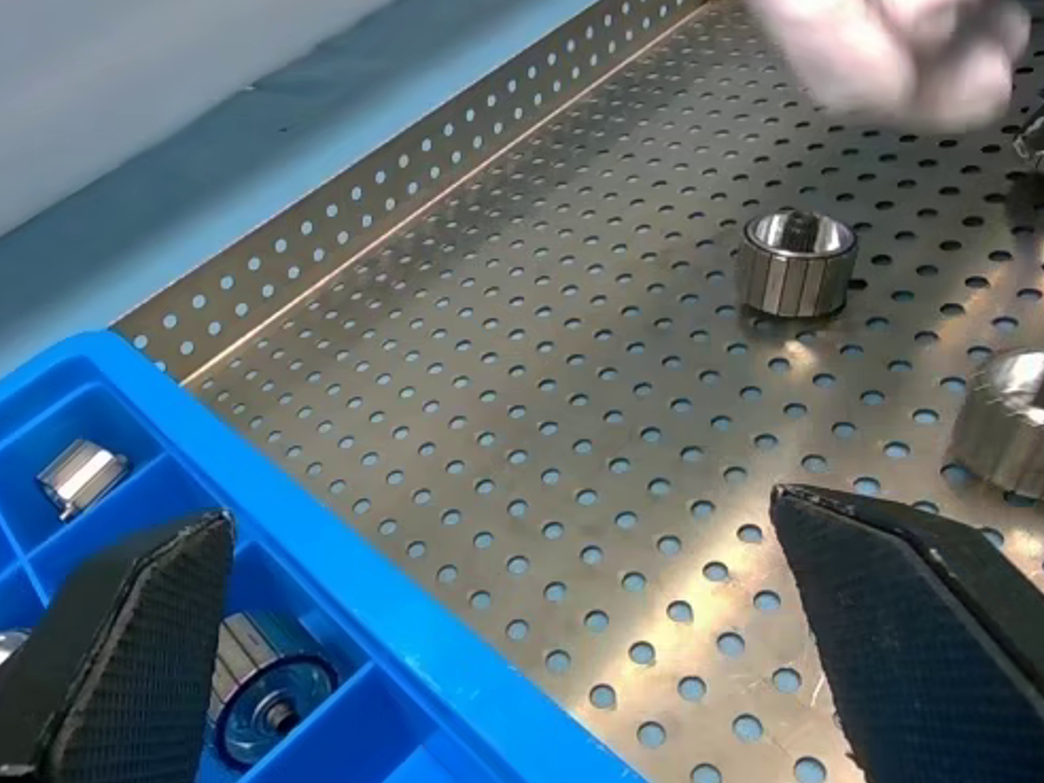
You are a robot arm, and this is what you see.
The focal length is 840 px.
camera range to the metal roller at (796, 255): 28 cm
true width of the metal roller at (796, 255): 4 cm
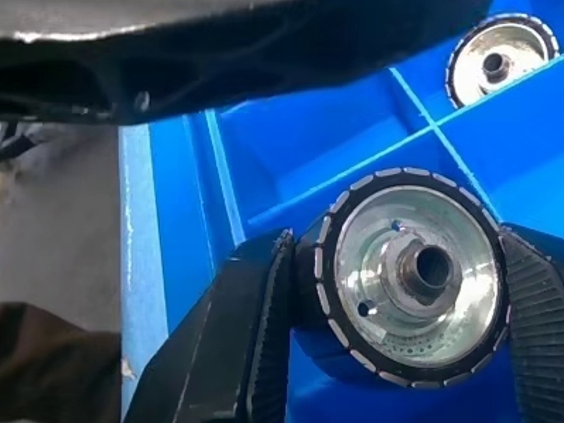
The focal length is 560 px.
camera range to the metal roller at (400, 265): 9 cm
